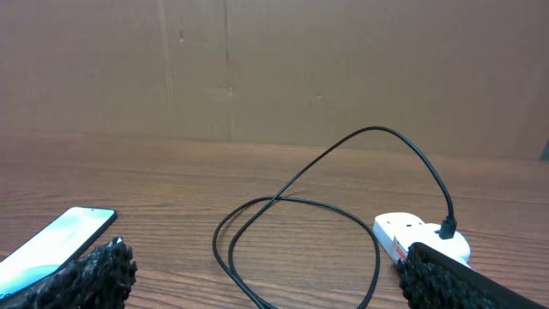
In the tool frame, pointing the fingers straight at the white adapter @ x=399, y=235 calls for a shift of 137 mm to the right and 135 mm down.
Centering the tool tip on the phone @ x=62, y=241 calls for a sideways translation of 263 mm to the left.
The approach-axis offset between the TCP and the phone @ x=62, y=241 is 194 mm.
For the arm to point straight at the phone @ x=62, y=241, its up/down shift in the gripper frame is 172 mm down.
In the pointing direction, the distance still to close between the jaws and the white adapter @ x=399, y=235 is 166 mm.
